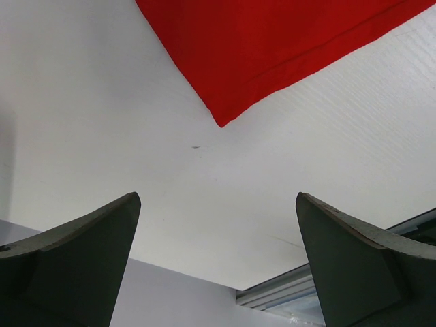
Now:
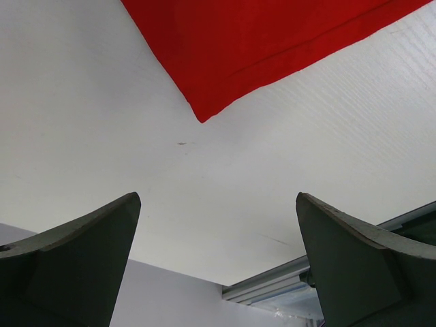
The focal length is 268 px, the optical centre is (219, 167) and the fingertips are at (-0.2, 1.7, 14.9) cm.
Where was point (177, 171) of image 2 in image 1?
[191, 174]
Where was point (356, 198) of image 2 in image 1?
[368, 200]
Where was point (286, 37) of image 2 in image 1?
[298, 42]
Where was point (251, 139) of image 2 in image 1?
[263, 142]
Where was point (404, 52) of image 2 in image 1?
[410, 54]
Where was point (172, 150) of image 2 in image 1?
[186, 153]
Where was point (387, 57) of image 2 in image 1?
[394, 59]
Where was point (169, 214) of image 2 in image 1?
[183, 217]
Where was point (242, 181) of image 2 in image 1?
[254, 183]
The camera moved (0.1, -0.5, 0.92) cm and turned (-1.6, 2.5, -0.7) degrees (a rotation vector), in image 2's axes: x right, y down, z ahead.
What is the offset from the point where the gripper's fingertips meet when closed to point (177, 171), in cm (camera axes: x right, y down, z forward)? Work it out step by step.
In image 1: (191, 174)
Lens distortion: small
Corrected for the turn = (191, 174) rotated by (1.6, -2.5, 0.7) degrees = (179, 166)
Parallax in y = 166 - 171 = -5 px, too small to triangulate
Depth by eye ≈ 27.4 cm
Right of the camera = (x - centre x) · depth / focal length = (177 - 219) · 27.4 / 268 = -4.3 cm
Down from the camera = (y - centre y) · depth / focal length = (171 - 167) · 27.4 / 268 = 0.4 cm
Offset = (right, down, depth) - fingertips = (-4.3, 0.4, 27.4) - (-0.2, 1.7, 14.9) = (-4.1, -1.3, 12.5) cm
Between the fingers? no
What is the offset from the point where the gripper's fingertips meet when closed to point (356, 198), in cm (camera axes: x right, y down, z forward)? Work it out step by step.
In image 1: (368, 200)
Lens distortion: small
Corrected for the turn = (368, 200) rotated by (1.6, -2.5, 0.7) degrees = (352, 193)
Parallax in y = 193 - 198 = -5 px, too small to triangulate
Depth by eye ≈ 29.8 cm
Right of the camera ≈ 15.4 cm
Down from the camera ≈ 3.4 cm
Offset = (right, down, depth) - fingertips = (15.4, 3.4, 29.8) - (-0.2, 1.7, 14.9) = (15.6, 1.7, 14.9) cm
Between the fingers? no
